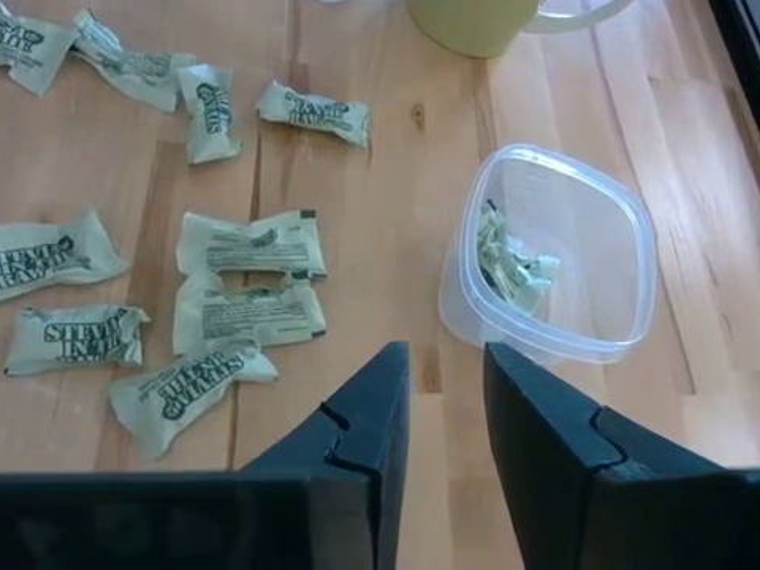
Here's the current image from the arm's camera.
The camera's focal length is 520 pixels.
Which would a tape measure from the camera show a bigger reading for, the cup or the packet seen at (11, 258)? the cup
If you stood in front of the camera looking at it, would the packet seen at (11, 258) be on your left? no
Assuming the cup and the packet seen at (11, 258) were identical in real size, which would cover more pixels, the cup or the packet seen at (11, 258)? the packet
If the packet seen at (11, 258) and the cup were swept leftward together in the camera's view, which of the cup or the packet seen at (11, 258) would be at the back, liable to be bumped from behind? the cup
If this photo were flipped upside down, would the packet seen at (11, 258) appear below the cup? no
